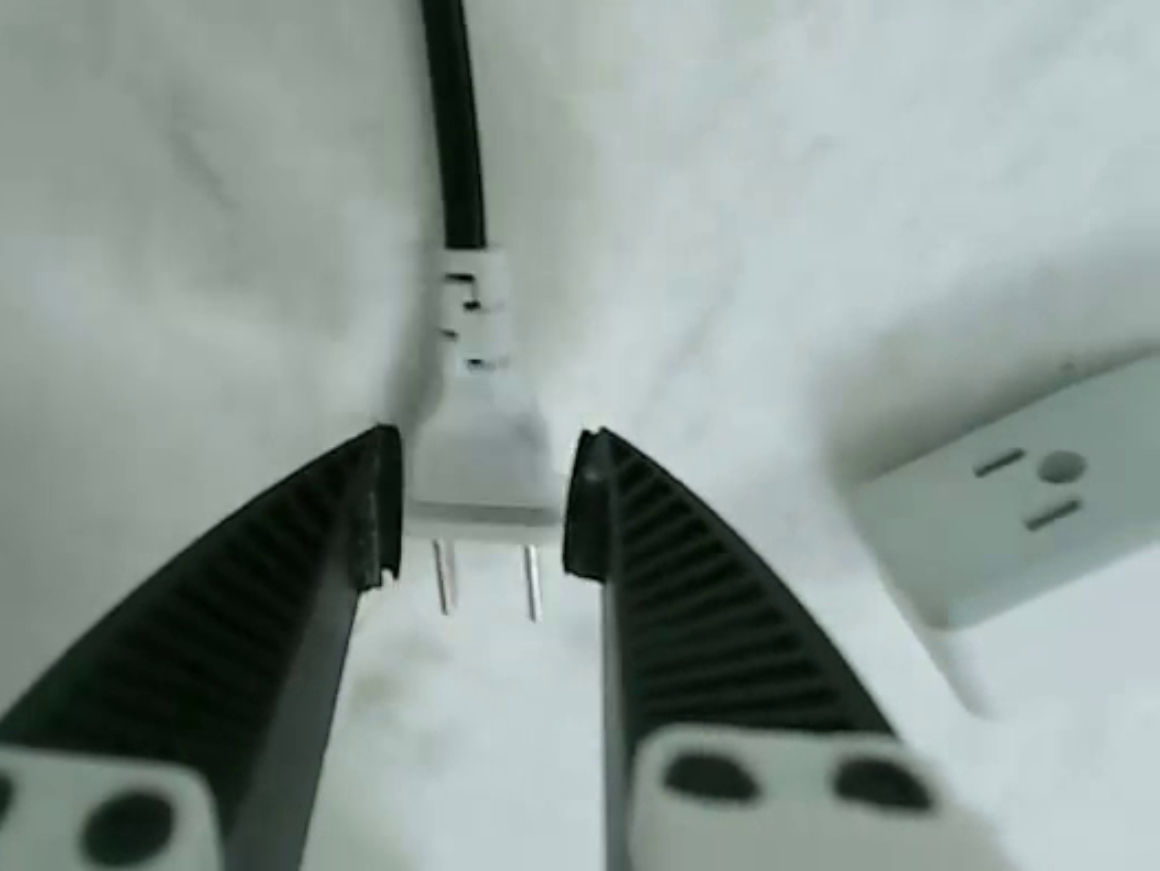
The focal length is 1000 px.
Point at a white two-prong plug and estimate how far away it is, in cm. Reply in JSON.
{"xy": [481, 484], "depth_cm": 13.1}
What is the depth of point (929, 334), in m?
0.13
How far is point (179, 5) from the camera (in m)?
0.12
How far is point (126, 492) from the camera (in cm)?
14.8
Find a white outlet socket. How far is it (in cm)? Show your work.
Position in the image: (1011, 539)
Endpoints: (1004, 420), (1051, 694)
Size in the image = √((1051 - 1004)² + (694 - 420)²) = 278 px
Real size ≈ 3.4 cm
Depth = focal length × real size / size in the image = 1000 × 3.4 / 278 = 12.2 cm
